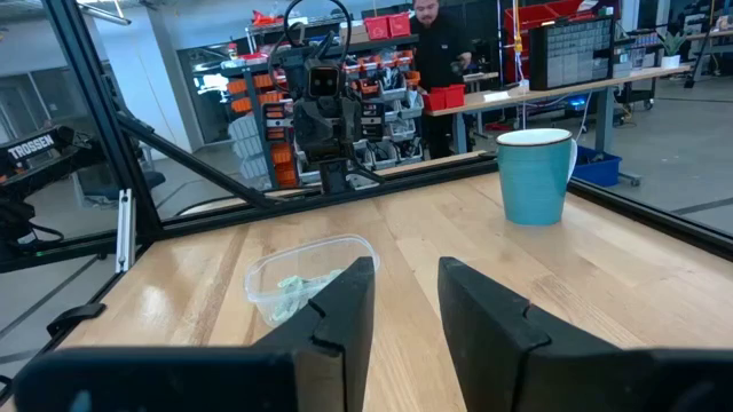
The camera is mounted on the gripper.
### How long would the cup be if I held it up to a ruler?
~5.1 inches

### Say the depth of the cup.
~18.3 inches

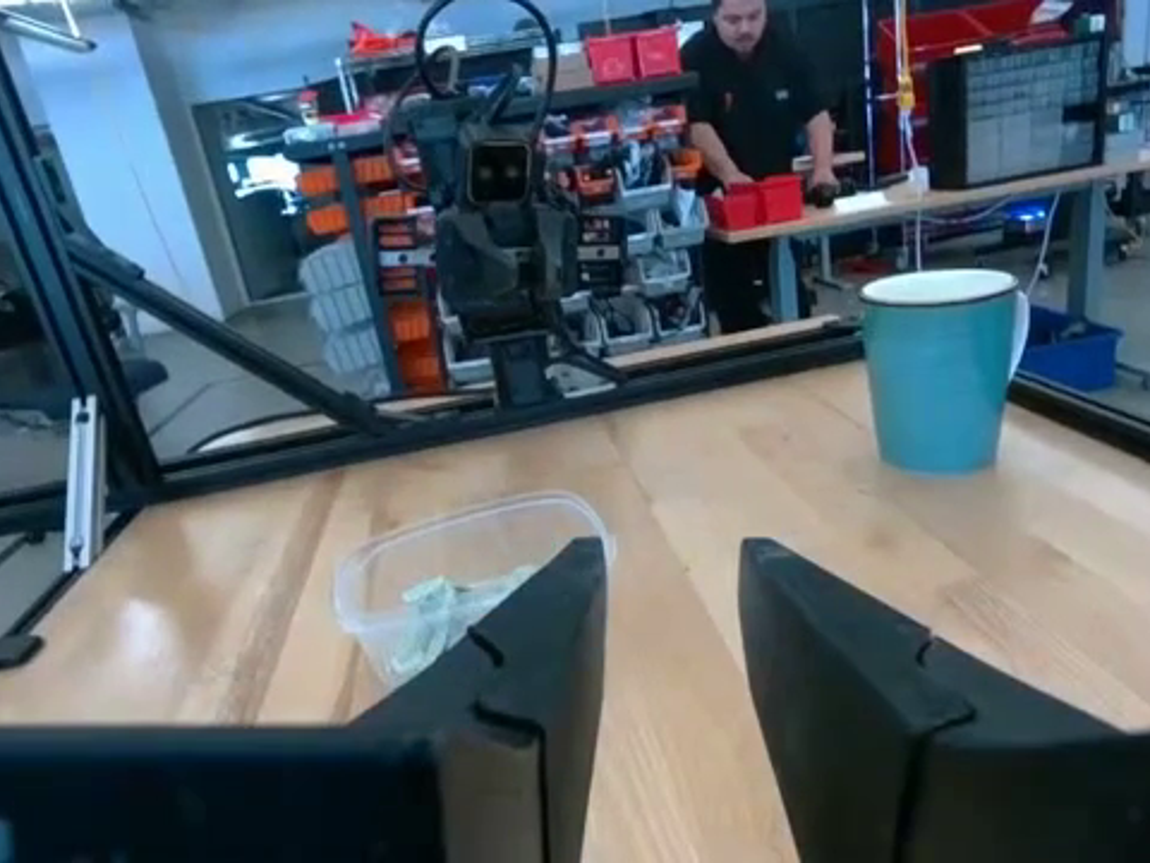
### Say the depth of the cup.
~18.4 inches

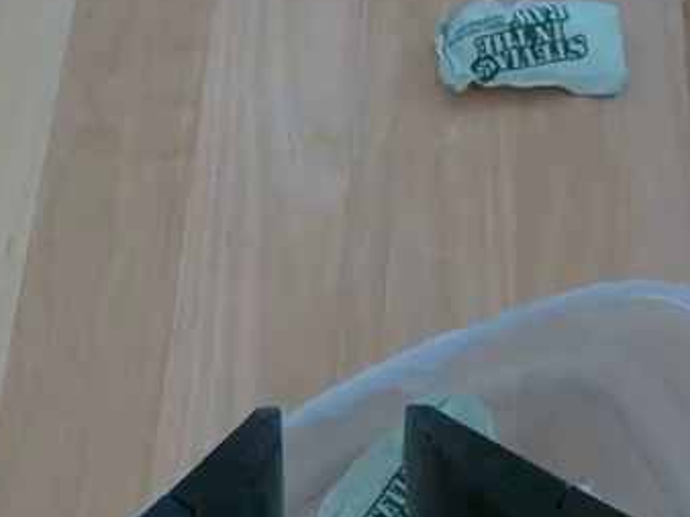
### Say the depth of the pale green sachet seen at (531, 41).
~7.4 inches

